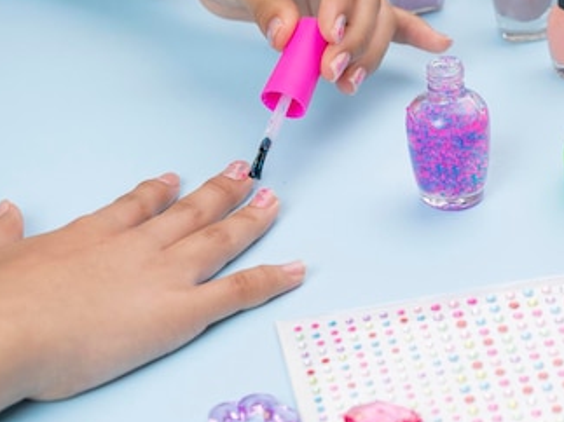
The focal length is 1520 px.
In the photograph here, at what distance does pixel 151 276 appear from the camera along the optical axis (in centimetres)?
85

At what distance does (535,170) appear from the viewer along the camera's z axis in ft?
3.06

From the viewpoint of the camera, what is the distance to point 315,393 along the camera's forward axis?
0.78 metres

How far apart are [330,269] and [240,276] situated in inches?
2.2

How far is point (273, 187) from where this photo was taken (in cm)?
95

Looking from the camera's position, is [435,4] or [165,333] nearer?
[165,333]

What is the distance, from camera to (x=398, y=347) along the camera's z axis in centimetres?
80

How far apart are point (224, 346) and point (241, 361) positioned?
2 cm

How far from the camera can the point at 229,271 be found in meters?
0.88

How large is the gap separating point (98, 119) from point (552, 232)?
33 centimetres

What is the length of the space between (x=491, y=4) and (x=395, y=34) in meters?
0.10

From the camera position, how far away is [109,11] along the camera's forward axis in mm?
1163

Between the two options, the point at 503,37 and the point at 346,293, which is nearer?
the point at 346,293

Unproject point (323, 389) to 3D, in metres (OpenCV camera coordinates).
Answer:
(0.02, 0.09, 0.78)

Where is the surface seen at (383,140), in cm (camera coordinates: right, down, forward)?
(7, -5, 98)

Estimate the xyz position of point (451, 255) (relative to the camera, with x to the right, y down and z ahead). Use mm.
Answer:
(96, 25, 867)

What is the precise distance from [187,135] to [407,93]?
6.0 inches

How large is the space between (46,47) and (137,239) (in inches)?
11.8

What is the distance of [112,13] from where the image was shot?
45.7 inches

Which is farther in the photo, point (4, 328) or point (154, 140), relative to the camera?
point (154, 140)

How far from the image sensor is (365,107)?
102 cm
